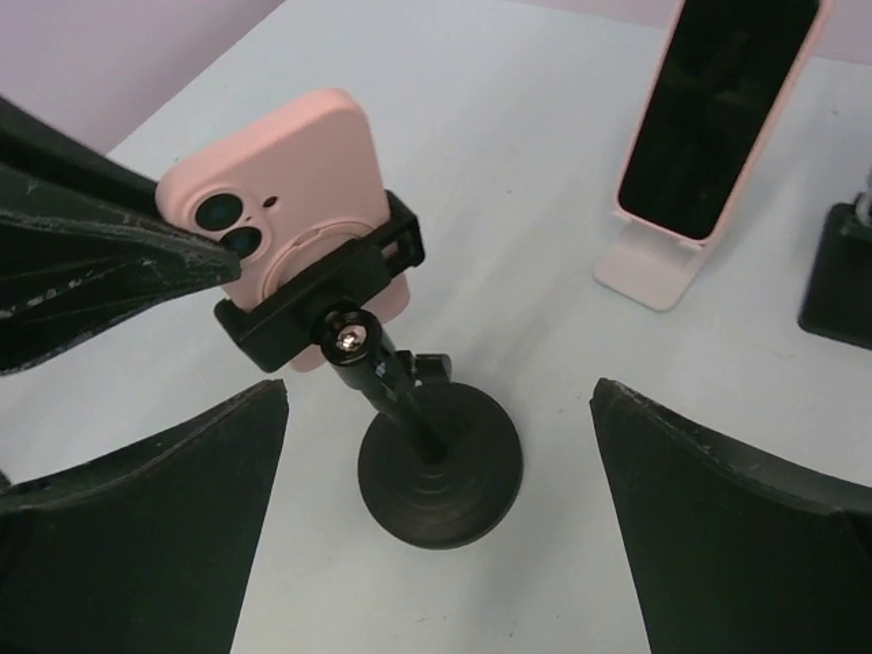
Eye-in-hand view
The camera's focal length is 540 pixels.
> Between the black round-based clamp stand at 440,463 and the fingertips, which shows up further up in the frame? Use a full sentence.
In the frame, the fingertips appear further up.
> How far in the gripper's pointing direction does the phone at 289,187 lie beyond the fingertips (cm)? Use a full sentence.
For the fingertips to be even with the phone at 289,187, the arm must advance 7.1 cm.
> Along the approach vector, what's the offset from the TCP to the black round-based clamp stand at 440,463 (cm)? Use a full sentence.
The remaining forward travel before the fingers are even with the black round-based clamp stand at 440,463 is 7.2 cm.
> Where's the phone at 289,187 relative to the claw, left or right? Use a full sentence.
The phone at 289,187 lies to the gripper's left.
